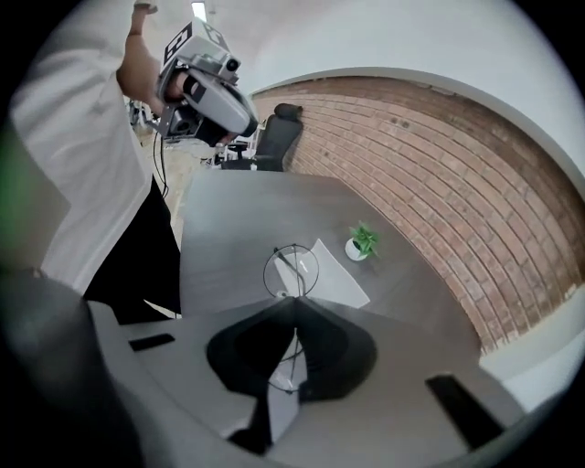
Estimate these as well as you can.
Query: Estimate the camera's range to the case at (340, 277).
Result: It's roughly 248 mm from the lens.
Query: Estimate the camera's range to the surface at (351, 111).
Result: It's roughly 684 mm from the lens.
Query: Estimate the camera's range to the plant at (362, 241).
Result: It's roughly 298 mm from the lens.
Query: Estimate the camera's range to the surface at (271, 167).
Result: It's roughly 1259 mm from the lens.
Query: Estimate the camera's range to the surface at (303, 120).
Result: It's roughly 1117 mm from the lens.
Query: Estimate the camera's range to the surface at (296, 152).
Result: It's roughly 1290 mm from the lens.
